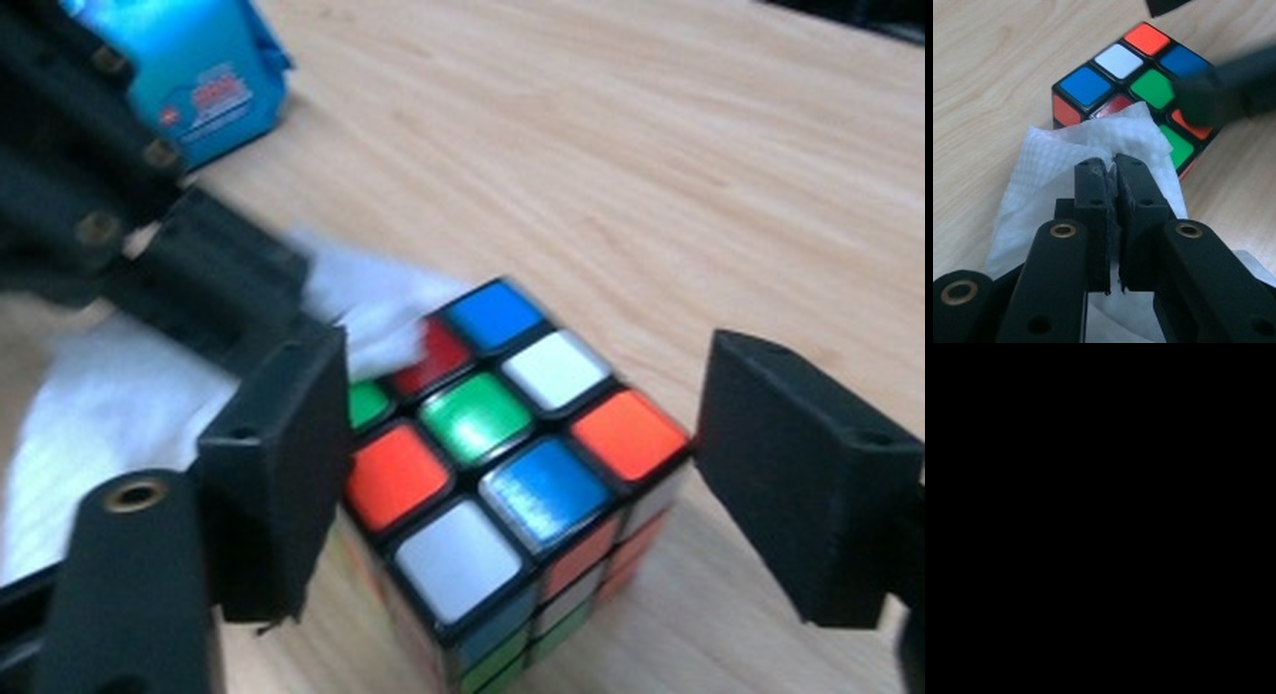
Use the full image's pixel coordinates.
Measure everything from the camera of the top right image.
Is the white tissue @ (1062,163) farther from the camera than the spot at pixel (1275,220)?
No.
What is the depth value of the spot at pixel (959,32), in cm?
19.9 centimeters.
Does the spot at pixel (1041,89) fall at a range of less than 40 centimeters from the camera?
Yes.
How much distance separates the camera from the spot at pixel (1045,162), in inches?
3.9 inches.
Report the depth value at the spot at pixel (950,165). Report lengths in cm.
15.5 centimeters.
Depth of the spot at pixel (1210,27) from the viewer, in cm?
22.4 centimeters.
